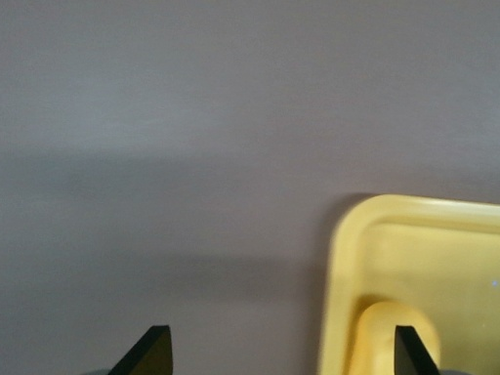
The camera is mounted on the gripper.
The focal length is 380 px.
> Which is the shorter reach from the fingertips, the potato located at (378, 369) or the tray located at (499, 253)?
potato
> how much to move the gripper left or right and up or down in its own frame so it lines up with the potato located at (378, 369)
5.9 cm right, 5.7 cm down
